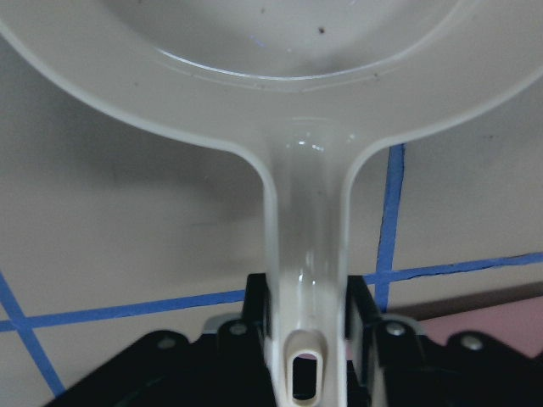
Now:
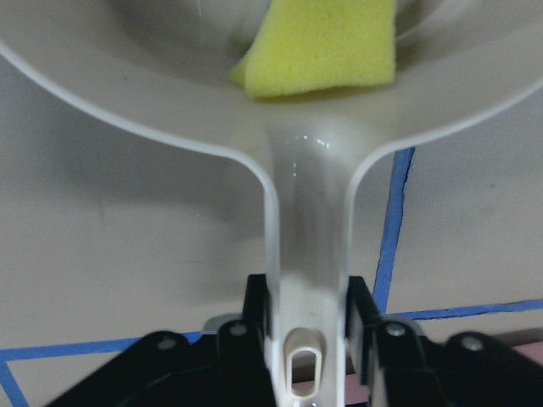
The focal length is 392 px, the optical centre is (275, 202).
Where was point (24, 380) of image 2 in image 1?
[49, 346]
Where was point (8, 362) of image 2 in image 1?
[33, 329]
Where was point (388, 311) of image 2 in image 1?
[393, 269]
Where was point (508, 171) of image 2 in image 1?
[506, 122]
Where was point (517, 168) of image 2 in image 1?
[515, 118]
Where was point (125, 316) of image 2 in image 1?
[142, 280]
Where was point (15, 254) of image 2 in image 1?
[35, 222]
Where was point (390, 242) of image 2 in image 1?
[393, 197]
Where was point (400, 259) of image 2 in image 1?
[404, 215]
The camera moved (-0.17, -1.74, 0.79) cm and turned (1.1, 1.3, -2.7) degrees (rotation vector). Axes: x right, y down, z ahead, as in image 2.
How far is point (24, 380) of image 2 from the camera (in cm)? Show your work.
Match in image 1: (49, 346)
Lens distortion: small
Corrected for the turn = (49, 346) rotated by (-1.1, -1.3, 2.7) degrees = (28, 345)
Parallax in y = 345 - 380 = -35 px
Pixels from centre = 345 - 202 = 143 px
Depth = (focal length · move down - pixels from centre · move ahead) / parallax = (392 · (-1.74) - 143 · 0.79) / (-35) = (-682.08 - 112.97) / (-35) = -795.05 / (-35) = 22.7 cm
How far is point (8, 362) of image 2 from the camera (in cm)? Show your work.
Match in image 1: (33, 329)
Lens distortion: small
Corrected for the turn = (33, 329) rotated by (-1.1, -1.3, 2.7) degrees = (13, 327)
Parallax in y = 327 - 362 = -35 px
Pixels from centre = 327 - 202 = 125 px
Depth = (focal length · move down - pixels from centre · move ahead) / parallax = (392 · (-1.74) - 125 · 0.79) / (-35) = (-682.08 - 98.75) / (-35) = -780.83 / (-35) = 22.3 cm
